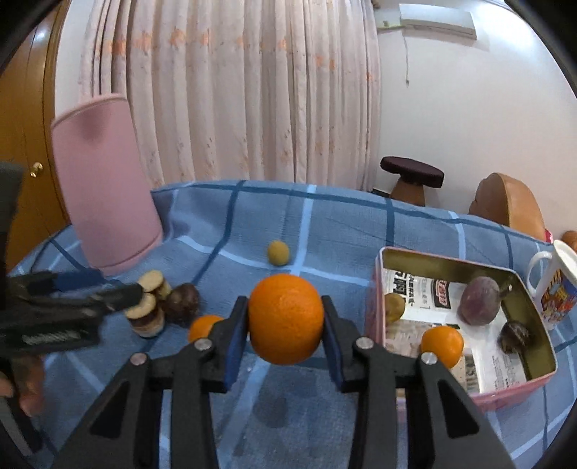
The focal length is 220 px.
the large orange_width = 35 mm
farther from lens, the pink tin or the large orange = the pink tin
